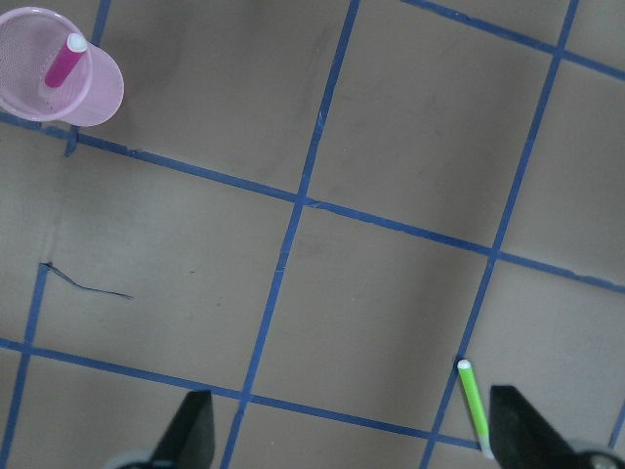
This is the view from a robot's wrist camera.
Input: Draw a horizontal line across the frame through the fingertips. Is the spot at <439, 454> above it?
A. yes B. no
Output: B
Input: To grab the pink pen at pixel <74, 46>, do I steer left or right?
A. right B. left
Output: B
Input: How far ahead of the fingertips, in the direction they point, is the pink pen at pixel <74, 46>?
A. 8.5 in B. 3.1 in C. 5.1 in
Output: A
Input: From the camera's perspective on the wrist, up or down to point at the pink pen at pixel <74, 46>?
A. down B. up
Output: B
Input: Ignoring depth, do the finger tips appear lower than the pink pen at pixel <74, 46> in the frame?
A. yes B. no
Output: A
